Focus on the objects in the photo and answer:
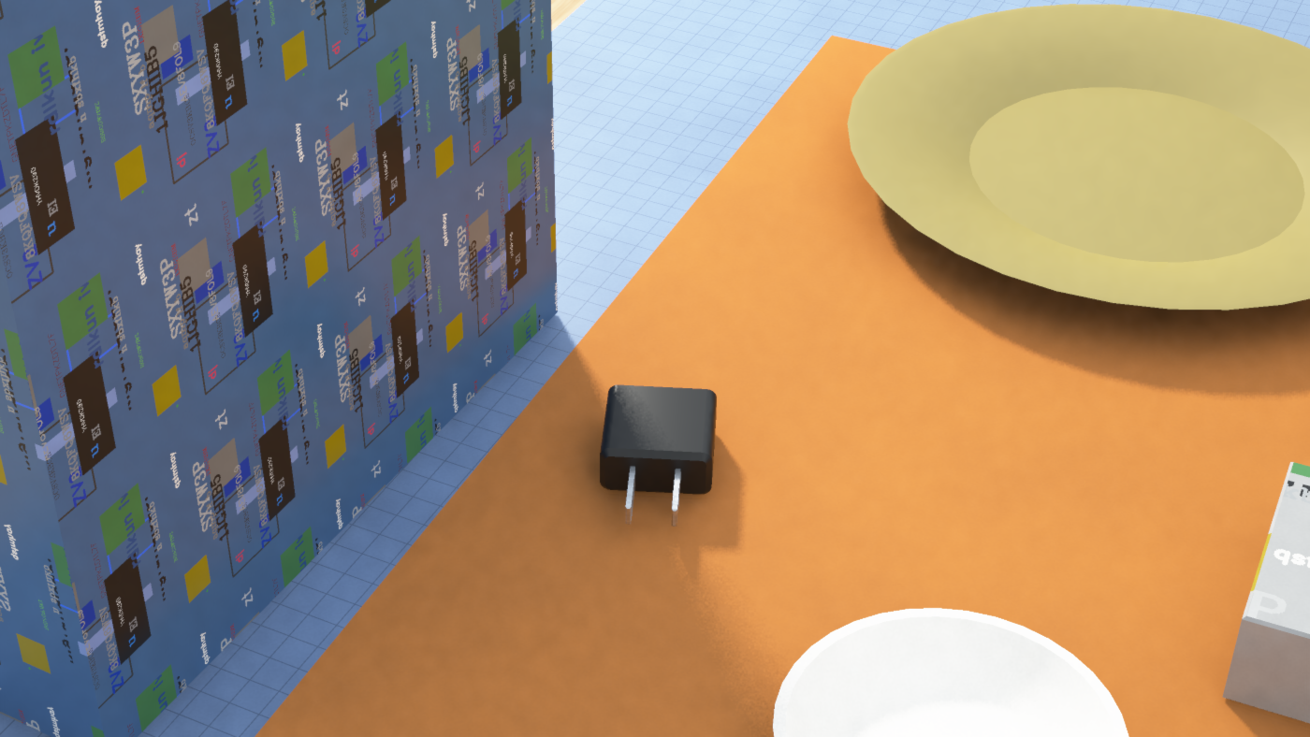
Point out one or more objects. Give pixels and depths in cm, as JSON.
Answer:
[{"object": "plug", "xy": [658, 441], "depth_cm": 59.0}]

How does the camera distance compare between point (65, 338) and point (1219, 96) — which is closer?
point (65, 338)

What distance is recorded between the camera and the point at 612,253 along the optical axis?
693 mm

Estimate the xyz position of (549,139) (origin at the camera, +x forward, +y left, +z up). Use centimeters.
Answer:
(62.4, 3.1, 6.8)

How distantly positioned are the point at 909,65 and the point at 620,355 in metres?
0.191

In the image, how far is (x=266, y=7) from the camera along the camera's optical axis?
47.7 centimetres

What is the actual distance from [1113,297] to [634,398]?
157 millimetres

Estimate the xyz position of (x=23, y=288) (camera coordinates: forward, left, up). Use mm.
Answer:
(430, 130, 16)

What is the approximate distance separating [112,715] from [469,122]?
0.608 feet

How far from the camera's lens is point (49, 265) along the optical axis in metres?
0.435

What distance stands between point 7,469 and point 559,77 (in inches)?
14.39

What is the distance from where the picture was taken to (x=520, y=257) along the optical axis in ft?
2.067

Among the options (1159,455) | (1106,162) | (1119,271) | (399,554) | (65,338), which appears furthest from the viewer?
(1106,162)

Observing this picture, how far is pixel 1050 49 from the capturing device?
2.574ft

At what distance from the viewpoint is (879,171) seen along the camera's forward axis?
70.6 centimetres

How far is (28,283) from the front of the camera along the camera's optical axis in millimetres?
431

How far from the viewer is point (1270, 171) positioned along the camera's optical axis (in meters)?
0.730

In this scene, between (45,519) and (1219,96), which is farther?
(1219,96)
